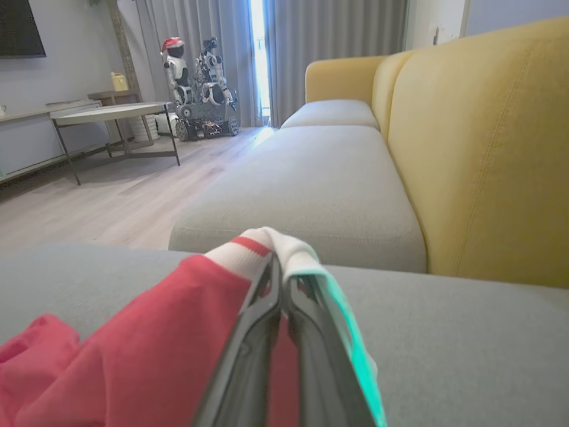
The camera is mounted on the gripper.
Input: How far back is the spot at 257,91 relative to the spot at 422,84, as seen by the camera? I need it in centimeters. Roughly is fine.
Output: 288cm.
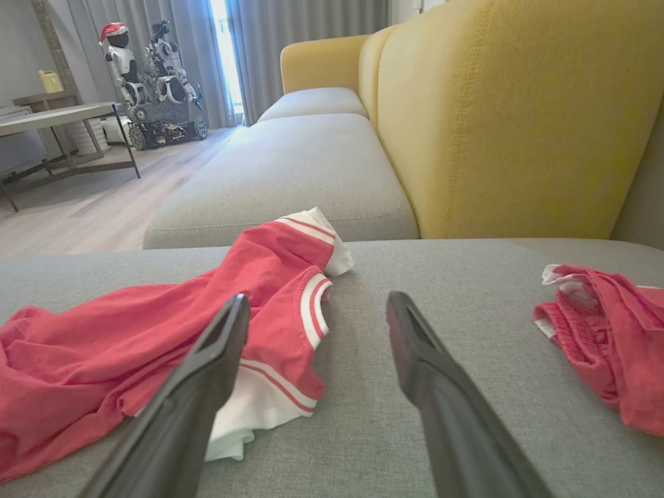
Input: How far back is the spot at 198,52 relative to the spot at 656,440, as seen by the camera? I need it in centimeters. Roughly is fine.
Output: 318cm.
